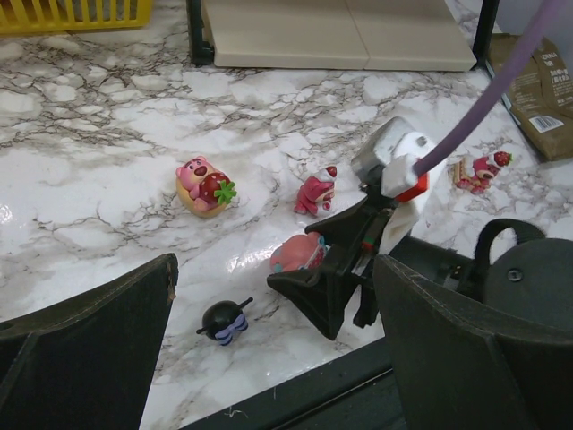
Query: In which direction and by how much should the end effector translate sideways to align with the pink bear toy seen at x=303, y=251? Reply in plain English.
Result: For the fingers to line up with the pink bear toy seen at x=303, y=251, the hand should shift 2.0 cm right.
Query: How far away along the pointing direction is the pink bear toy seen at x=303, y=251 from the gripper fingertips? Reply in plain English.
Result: The approach-axis offset between the TCP and the pink bear toy seen at x=303, y=251 is 10.8 cm.
